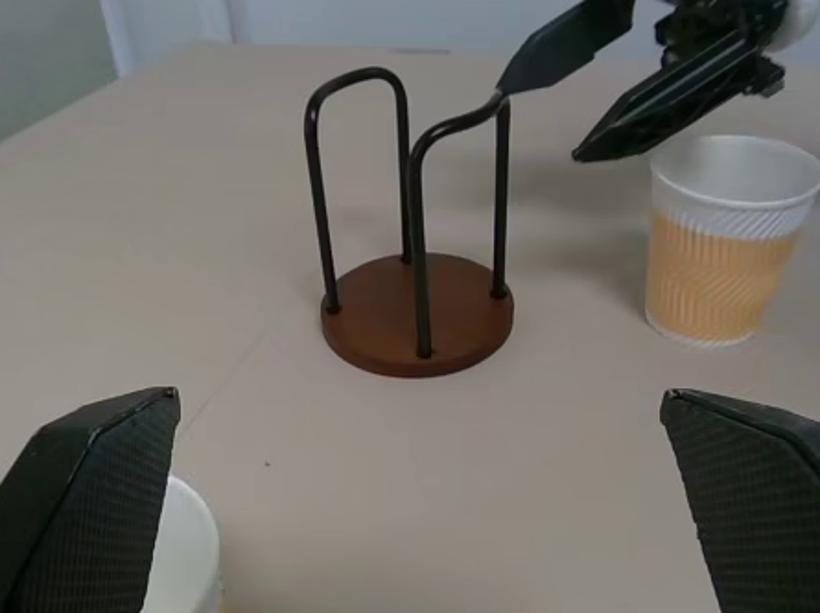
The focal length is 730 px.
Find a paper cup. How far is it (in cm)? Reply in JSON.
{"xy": [708, 223], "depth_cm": 30.9}
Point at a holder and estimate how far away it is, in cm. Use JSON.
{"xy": [419, 312], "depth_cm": 35.3}
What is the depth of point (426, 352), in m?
0.357
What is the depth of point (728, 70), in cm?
29.9
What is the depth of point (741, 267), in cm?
32.1
